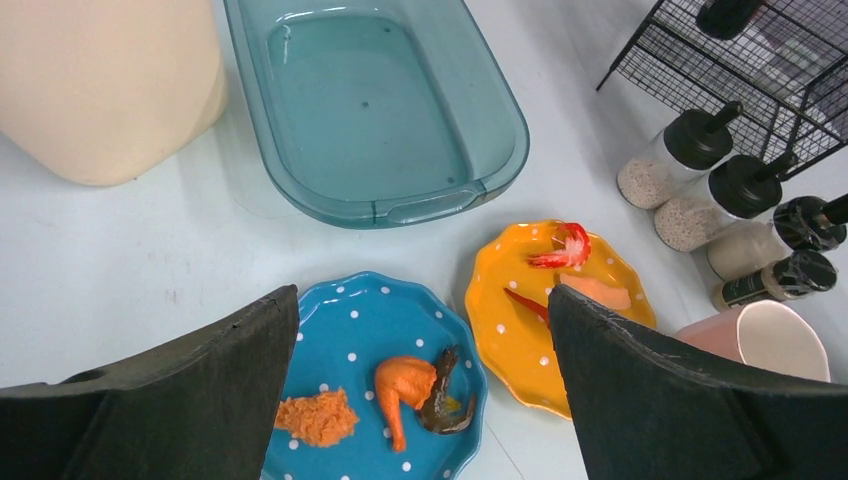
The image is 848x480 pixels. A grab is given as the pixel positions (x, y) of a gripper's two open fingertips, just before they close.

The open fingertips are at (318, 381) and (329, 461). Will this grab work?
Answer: Yes

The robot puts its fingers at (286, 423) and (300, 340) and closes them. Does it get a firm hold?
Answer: No

